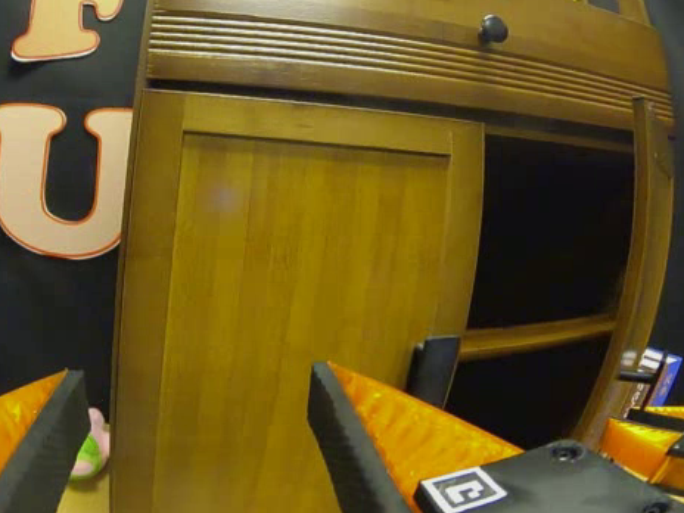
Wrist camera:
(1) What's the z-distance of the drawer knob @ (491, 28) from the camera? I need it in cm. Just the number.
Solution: 34.2
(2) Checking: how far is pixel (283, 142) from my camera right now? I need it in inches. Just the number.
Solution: 12.9
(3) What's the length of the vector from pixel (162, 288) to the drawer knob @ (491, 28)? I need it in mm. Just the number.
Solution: 351
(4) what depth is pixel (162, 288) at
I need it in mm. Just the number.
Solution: 320
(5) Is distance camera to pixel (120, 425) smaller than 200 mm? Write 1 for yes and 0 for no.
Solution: 0
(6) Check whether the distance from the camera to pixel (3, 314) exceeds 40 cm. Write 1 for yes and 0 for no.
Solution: 1
